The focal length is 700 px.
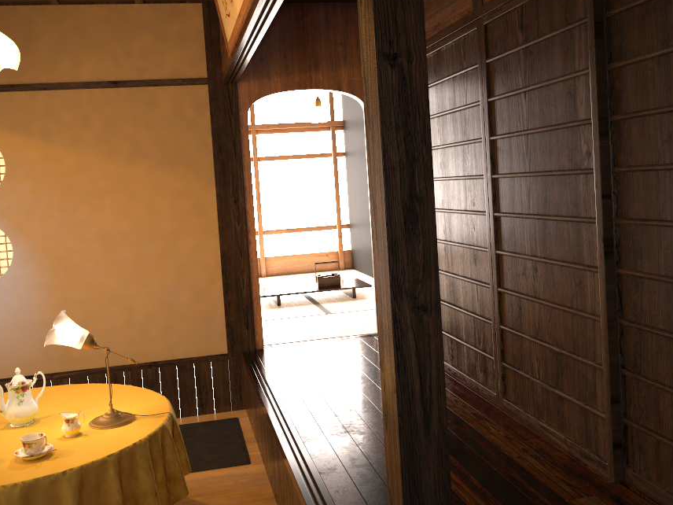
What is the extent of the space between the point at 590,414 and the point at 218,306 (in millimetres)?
3004

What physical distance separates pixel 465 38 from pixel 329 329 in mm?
2884

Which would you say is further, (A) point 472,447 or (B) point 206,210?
(B) point 206,210

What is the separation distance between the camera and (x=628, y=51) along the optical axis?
250cm

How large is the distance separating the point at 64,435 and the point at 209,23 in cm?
322

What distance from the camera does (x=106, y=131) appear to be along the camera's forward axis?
491cm

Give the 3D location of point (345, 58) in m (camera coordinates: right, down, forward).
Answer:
(0.07, -1.48, 5.26)

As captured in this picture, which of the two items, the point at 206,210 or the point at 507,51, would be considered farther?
the point at 206,210

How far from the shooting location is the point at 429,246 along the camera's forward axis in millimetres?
1404

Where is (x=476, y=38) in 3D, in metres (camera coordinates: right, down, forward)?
(0.72, -1.09, 3.54)

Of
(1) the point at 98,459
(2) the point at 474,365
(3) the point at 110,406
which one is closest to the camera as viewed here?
(1) the point at 98,459

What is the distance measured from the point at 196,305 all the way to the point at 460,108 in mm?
2484

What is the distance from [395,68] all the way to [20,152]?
4168 mm

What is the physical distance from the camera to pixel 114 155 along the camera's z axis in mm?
4940

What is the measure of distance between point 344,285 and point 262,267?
7.33 feet

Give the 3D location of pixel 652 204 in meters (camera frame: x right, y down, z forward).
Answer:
(1.11, -0.17, 2.46)

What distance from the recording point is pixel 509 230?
3.43 meters

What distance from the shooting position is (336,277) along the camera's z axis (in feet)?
24.7

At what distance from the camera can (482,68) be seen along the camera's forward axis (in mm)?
3508

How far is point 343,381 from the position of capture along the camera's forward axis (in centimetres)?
434

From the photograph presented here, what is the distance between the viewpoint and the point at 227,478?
4074mm

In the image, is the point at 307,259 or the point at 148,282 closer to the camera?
the point at 148,282

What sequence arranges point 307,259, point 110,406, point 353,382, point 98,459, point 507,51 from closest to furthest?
point 98,459, point 110,406, point 507,51, point 353,382, point 307,259
